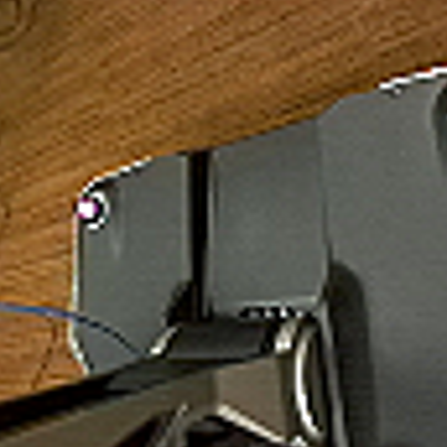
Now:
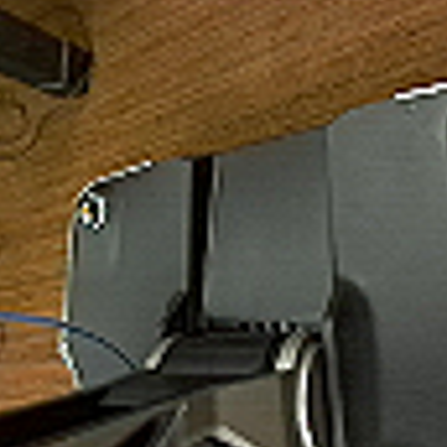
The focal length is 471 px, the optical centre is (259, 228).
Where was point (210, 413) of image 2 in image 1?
[210, 393]
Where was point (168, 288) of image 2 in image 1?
[171, 279]
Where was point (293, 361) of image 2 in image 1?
[291, 341]
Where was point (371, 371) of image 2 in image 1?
[366, 350]
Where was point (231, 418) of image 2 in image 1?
[231, 397]
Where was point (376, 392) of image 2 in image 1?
[371, 370]
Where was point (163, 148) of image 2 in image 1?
[162, 144]
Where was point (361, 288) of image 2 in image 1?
[354, 272]
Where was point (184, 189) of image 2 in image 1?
[182, 183]
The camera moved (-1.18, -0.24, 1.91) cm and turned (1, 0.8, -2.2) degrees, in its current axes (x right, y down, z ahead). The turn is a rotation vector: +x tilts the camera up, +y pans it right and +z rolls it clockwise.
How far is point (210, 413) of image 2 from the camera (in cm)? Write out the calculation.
Same point in image 1: (210, 393)
Lens distortion: small
With the camera's turn undone = (210, 393) rotated by (-1, -0.8, 2.2) degrees = (197, 400)
Parallax in x = 197 - 210 = -13 px
Pixels from centre = 197 - 259 = -62 px
Depth = (focal length * move right - pixels from centre * move ahead) / parallax = (471 * (-1.18) - (-62) * 1.91) / (-13) = (-555.78 - (-118.42)) / (-13) = -437.36 / (-13) = 33.6 cm
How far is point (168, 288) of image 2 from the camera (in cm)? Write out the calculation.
Same point in image 1: (171, 279)
Lens distortion: small
With the camera's turn undone = (171, 279) rotated by (-1, -0.8, 2.2) degrees = (162, 284)
Parallax in x = 162 - 168 = -6 px, too small to triangulate
Depth: about 59.9 cm
